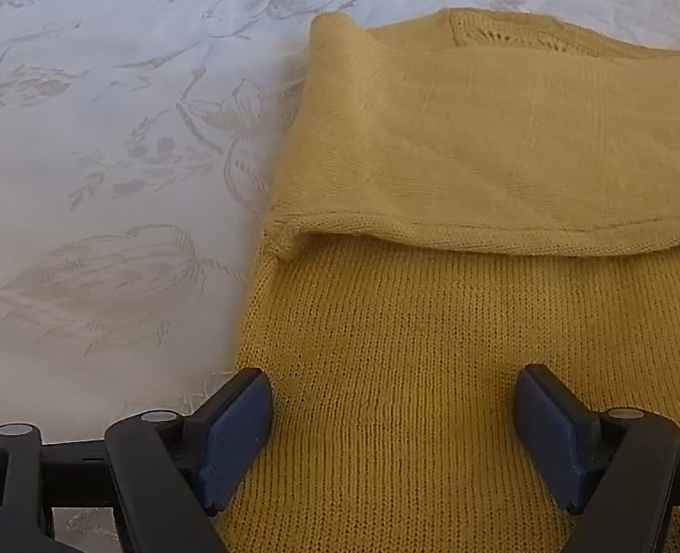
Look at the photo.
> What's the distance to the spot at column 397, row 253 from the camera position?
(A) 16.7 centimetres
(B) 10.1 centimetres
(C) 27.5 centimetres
(A)
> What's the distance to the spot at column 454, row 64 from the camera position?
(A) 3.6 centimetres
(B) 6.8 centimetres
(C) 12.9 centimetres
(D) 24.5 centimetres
(D)
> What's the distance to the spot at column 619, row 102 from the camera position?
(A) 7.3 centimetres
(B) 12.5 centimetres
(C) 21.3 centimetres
(C)
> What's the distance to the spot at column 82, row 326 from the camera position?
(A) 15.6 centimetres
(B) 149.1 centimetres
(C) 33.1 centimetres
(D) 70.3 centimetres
(A)
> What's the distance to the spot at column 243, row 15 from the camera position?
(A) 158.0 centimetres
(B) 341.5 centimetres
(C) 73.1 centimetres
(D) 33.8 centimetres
(D)
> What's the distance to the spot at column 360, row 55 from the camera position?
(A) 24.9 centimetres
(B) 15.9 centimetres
(A)
